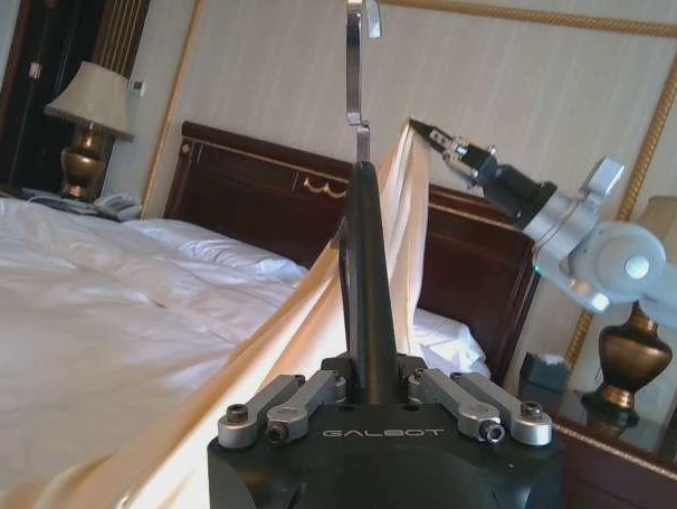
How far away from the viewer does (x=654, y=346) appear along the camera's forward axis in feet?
4.39

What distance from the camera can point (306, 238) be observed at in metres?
2.15

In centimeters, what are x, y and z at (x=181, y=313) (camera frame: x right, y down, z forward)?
(-37.0, 14.0, 104.0)

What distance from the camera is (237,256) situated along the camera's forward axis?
1.88 meters

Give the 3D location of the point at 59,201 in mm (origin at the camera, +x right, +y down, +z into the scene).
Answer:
(-1414, -266, 2248)

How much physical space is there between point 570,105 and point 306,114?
3.912 ft

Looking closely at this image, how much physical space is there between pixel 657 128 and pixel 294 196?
152.7 centimetres

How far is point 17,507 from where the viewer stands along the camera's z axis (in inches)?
15.53

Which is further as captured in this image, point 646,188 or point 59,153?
point 59,153

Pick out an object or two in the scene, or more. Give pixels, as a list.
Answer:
- clothes hanger (354, 75)

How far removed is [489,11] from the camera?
1895 mm

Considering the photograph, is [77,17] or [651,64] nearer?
[651,64]

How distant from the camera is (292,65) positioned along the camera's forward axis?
2.27m

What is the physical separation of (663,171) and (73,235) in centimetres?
204.0

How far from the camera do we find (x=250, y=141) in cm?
229.6

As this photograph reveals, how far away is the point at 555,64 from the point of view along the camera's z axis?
1.78 metres

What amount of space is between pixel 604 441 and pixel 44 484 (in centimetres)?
129.1
